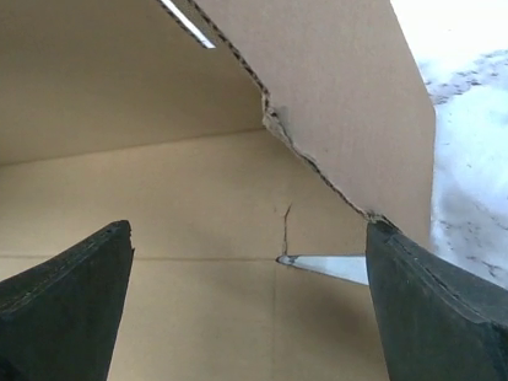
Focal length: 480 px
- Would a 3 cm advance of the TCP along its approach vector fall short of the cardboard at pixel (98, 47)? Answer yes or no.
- Yes
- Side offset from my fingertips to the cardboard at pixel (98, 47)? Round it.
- Left 5 cm
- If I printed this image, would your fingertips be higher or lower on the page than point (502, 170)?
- Lower
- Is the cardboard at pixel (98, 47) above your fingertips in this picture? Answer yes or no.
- Yes
